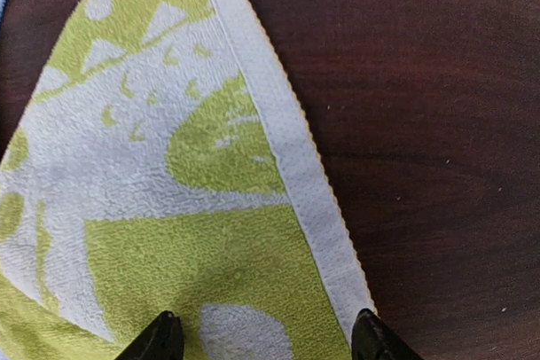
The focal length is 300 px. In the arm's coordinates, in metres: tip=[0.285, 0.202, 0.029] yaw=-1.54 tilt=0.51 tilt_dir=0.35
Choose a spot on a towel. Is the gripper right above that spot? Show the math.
Towel: at (160, 183)
Spot straight below the gripper: (269, 318)
Error right in the picture: about -0.039 m
Error up in the picture: about 0.049 m
Picture right, in the arm's axes = (cos(yaw), sin(yaw)) = (cos(-1.54), sin(-1.54)) = (0.031, -1.000)
Picture up, in the arm's axes = (-sin(yaw), cos(yaw)) = (1.000, 0.031)
Move = error right * picture right + error up * picture up = -0.039 * (0.031, -1.000) + 0.049 * (1.000, 0.031) = (0.048, 0.041) m
Goal = tip + move = (0.285, 0.202) + (0.048, 0.041) = (0.333, 0.243) m
Length of the move = sqrt(0.048^2 + 0.041^2) = 0.063 m
Lined up (within 0.02 m)? 0.063 >= 0.02, so no
